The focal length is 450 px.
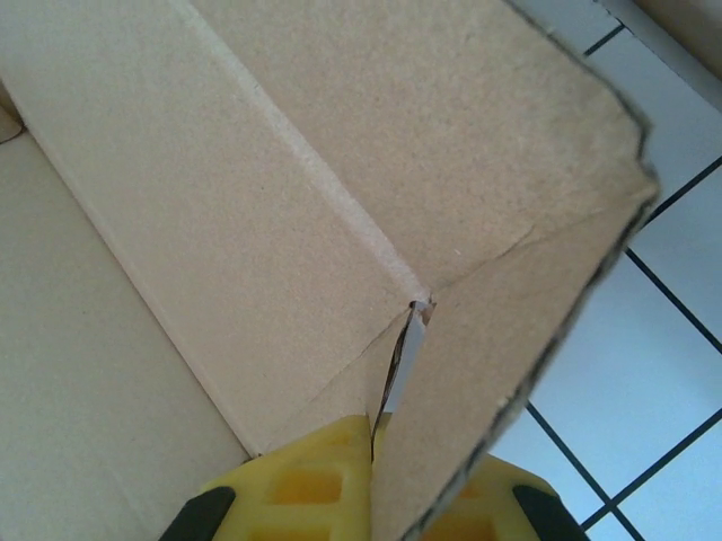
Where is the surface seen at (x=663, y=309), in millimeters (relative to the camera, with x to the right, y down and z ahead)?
(167, 19, 244)

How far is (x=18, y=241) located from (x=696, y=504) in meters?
0.42

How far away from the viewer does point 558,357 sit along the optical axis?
0.24 metres

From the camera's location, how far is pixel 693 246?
0.25m

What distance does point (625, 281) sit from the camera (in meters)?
0.25

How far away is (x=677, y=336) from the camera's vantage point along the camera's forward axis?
24.1 cm

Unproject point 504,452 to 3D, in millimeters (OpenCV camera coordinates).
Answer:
(78, 96, 239)

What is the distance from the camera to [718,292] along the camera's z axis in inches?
9.54

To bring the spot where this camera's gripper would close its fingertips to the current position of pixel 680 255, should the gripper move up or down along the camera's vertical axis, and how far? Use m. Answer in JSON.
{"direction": "up", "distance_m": 0.046}

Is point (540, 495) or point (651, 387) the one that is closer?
point (540, 495)

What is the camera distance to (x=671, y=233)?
0.820 ft

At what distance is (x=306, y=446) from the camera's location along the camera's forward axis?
0.08 meters

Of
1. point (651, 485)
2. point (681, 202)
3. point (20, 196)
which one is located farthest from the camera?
point (20, 196)

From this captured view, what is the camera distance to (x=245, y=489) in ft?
0.21

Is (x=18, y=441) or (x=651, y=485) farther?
(x=18, y=441)

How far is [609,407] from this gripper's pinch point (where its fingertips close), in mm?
199

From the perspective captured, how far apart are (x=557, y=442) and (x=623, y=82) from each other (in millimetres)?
216

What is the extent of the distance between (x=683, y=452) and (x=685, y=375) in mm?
40

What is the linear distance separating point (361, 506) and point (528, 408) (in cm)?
20.8

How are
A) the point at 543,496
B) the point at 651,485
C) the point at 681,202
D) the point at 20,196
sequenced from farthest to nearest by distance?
the point at 20,196
the point at 681,202
the point at 651,485
the point at 543,496

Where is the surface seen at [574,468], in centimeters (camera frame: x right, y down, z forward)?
(11.4, 10.2, 23.4)

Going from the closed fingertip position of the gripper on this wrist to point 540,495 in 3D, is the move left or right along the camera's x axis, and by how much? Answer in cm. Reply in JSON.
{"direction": "right", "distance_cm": 2.3}

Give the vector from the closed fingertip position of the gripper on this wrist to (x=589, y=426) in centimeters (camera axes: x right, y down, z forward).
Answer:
(12.1, 4.7, 14.4)

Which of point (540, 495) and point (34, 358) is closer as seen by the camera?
point (540, 495)

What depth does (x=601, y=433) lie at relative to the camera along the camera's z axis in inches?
9.28

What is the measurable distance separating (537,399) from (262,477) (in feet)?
0.69

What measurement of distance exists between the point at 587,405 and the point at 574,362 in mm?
23
